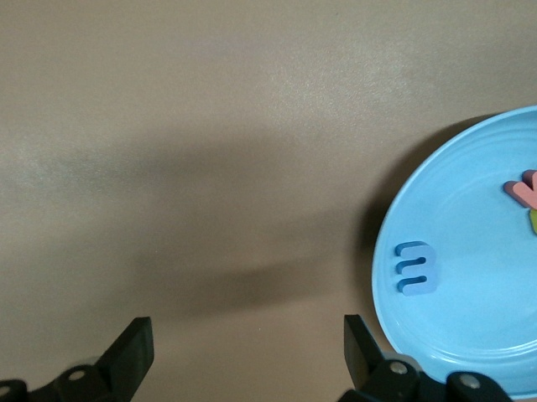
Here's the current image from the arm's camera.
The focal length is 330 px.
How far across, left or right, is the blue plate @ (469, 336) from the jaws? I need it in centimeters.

Right: 15.5 cm.

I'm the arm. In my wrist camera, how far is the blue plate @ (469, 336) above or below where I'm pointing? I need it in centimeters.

Down: 4.5 cm.

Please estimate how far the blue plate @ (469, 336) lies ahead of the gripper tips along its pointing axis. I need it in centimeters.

6.2 cm.

